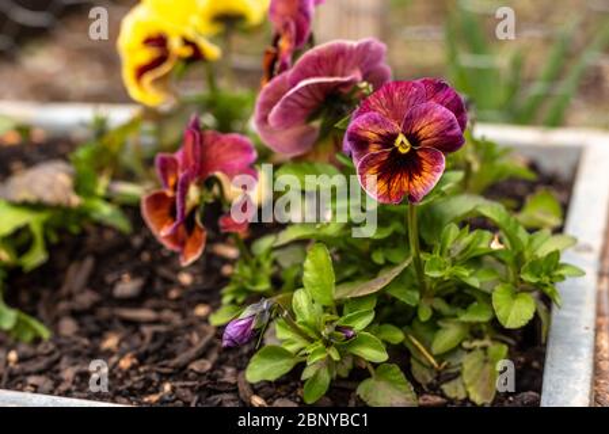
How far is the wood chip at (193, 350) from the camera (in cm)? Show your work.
Edge pixels: (169, 367), (216, 329)
Actual size ≈ 2.5 cm
Size in the image = √((216 − 169)² + (367 − 329)²) = 60 px
Focal length ≈ 1020 px
Distance from the camera = focal length × actual size ÷ size in the image = 1020 × 2.5 ÷ 60 = 42.5 cm
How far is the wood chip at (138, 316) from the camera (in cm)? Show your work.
Edge pixels: (114, 314), (158, 315)
Actual size ≈ 2.0 cm
Size in the image = √((158 − 114)² + (315 − 314)²) = 44 px
Distance from the camera = focal length × actual size ÷ size in the image = 1020 × 2.0 ÷ 44 = 46.4 cm
